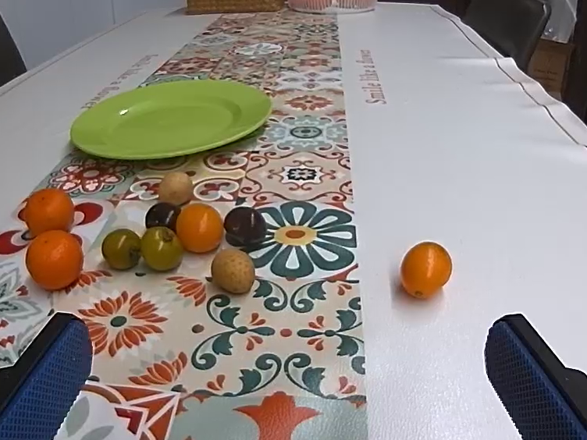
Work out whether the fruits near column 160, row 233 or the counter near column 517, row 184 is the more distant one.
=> counter
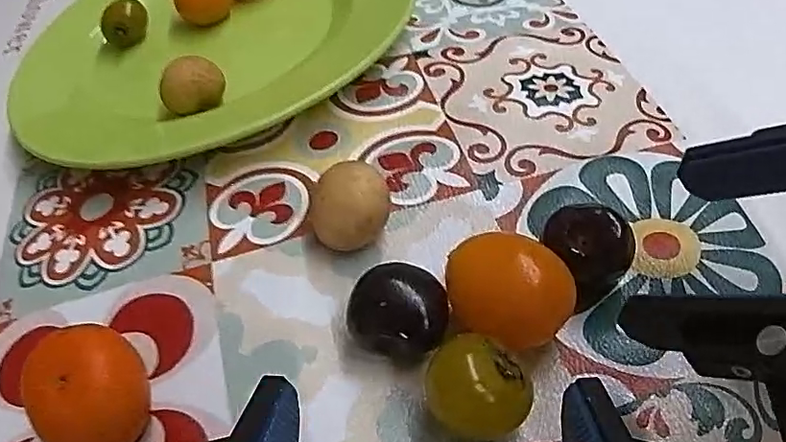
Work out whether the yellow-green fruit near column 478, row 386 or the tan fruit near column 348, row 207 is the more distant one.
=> tan fruit
